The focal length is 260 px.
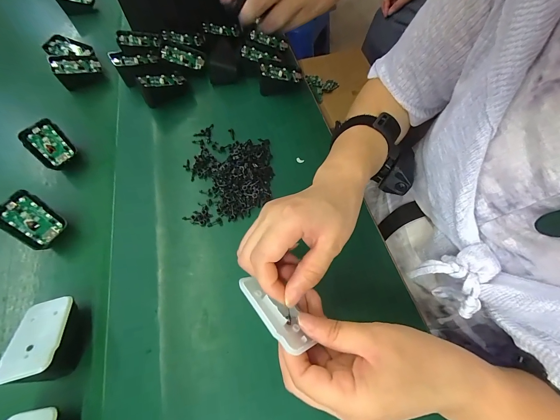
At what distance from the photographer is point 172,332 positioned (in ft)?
0.831

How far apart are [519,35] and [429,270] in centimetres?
16.6

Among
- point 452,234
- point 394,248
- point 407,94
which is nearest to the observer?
point 452,234

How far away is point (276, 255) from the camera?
0.192m

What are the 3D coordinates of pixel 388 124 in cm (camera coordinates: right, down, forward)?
(11.7, -9.2, 28.4)

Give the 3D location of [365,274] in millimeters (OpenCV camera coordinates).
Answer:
(100, 76, 308)

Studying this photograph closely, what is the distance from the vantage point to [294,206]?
0.199 meters

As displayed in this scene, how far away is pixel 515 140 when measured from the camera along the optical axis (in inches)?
6.90

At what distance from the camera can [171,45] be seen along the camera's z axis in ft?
1.377

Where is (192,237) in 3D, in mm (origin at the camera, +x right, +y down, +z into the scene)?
(-100, 32, 304)

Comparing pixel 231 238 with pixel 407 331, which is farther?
pixel 231 238

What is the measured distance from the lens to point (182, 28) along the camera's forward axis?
19.04 inches

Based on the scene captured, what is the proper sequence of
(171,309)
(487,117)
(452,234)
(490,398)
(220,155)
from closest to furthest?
(490,398) < (487,117) < (452,234) < (171,309) < (220,155)

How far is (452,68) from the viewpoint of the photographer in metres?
0.234

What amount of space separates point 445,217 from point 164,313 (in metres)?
0.274

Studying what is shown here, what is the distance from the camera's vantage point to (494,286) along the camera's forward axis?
18.9cm

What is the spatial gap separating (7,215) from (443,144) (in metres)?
0.447

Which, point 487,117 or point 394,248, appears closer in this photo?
point 487,117

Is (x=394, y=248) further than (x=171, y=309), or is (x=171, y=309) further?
(x=394, y=248)

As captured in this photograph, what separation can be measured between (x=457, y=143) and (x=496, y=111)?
34 millimetres

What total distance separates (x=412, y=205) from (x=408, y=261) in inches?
2.58

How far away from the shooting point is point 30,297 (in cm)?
27.9

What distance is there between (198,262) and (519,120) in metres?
0.294
